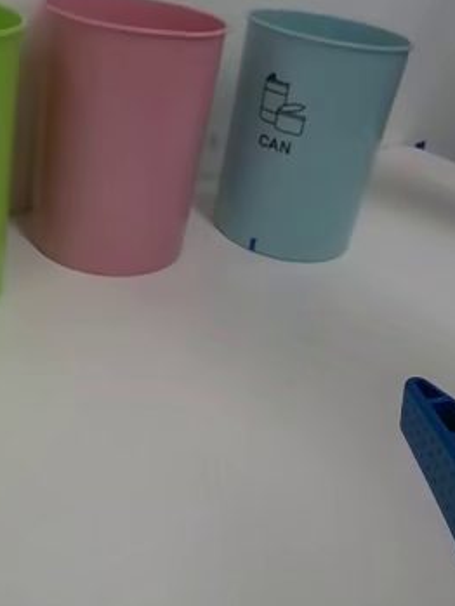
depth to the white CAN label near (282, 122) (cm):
60
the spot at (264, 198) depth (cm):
64
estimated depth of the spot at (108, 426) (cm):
43
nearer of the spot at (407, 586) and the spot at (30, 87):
spot at (407, 586)
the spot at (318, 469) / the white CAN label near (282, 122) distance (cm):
31
